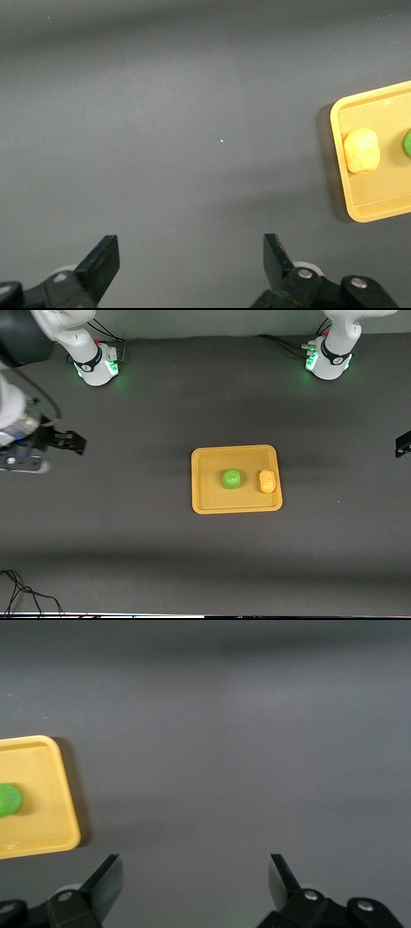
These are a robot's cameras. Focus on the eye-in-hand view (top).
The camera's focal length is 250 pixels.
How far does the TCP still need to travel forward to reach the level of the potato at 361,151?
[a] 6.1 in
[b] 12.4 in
[b] 12.4 in
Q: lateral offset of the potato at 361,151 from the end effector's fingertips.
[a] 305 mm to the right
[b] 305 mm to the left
[a] 305 mm to the right
